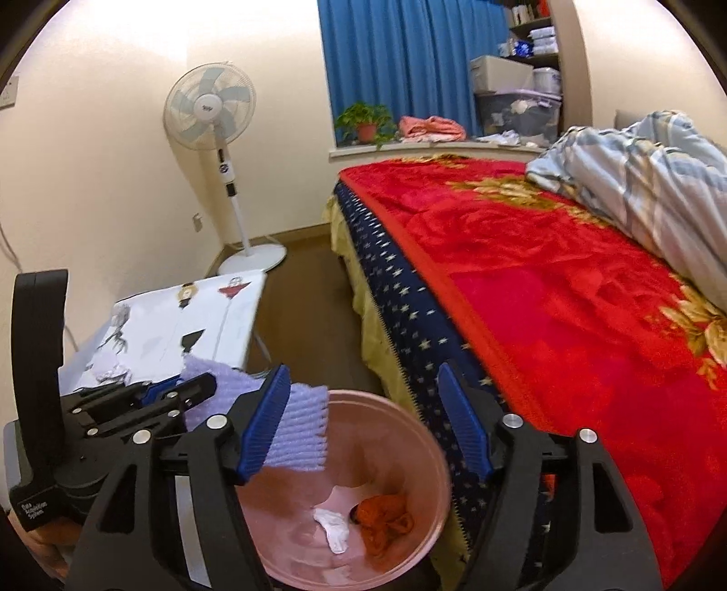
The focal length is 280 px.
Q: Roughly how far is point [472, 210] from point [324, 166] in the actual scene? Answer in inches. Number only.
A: 50.3
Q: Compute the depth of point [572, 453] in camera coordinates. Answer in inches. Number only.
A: 2.4
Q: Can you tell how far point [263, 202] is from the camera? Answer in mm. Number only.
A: 1481
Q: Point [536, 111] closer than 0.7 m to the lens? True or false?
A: false
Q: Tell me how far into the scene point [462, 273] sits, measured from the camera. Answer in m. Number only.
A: 0.286
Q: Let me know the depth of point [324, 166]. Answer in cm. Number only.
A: 145.6
